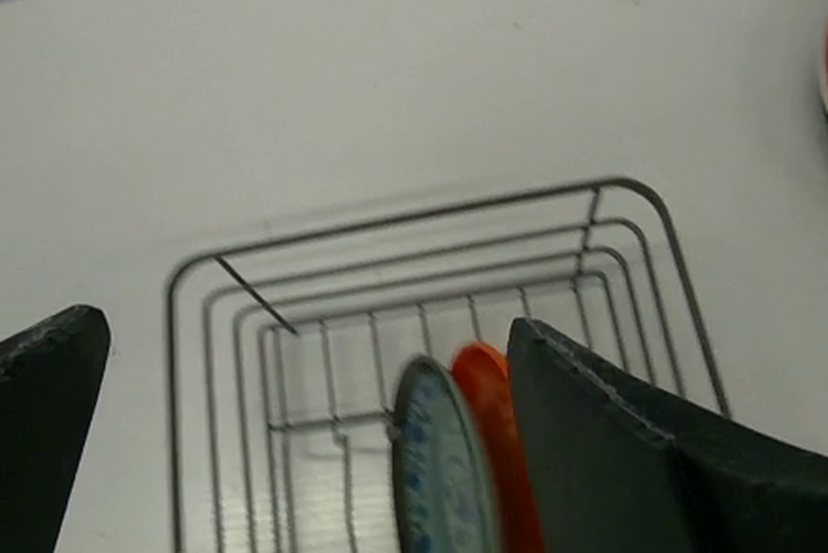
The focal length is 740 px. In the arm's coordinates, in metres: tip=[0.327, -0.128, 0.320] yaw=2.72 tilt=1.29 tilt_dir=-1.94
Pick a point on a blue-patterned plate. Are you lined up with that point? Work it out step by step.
Blue-patterned plate: at (447, 514)
Going straight down, the gripper lands at: (415, 478)
Offset right in the picture: about 0.018 m
Offset up in the picture: about -0.020 m
Picture right, in the arm's axes = (cos(yaw), sin(yaw)) = (cos(2.72), sin(2.72)) = (-0.912, 0.409)
Picture up, in the arm's axes = (-sin(yaw), cos(yaw)) = (-0.409, -0.912)
Move = offset right * picture right + offset up * picture up = 0.018 * (-0.912, 0.409) + (-0.020) * (-0.409, -0.912) = (-0.008, 0.026) m
New position = tip + move = (0.327, -0.128) + (-0.008, 0.026) = (0.319, -0.102) m
Length of the move = sqrt((-0.008)^2 + 0.026^2) = 0.027 m
Lined up (within 0.02 m)? 0.027 >= 0.02, so no
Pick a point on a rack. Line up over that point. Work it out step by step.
Rack: at (291, 333)
Going straight down, the gripper lands at: (415, 478)
Offset right in the picture: about -0.077 m
Offset up in the picture: about 0.091 m
Picture right, in the arm's axes = (cos(yaw), sin(yaw)) = (cos(2.72), sin(2.72)) = (-0.912, 0.409)
Picture up, in the arm's axes = (-sin(yaw), cos(yaw)) = (-0.409, -0.912)
Move = offset right * picture right + offset up * picture up = -0.077 * (-0.912, 0.409) + 0.091 * (-0.409, -0.912) = (0.033, -0.114) m
New position = tip + move = (0.327, -0.128) + (0.033, -0.114) = (0.360, -0.242) m
Length of the move = sqrt(0.033^2 + (-0.114)^2) = 0.119 m
Lined up before the move (within 0.02 m)? 0.119 >= 0.02, so no
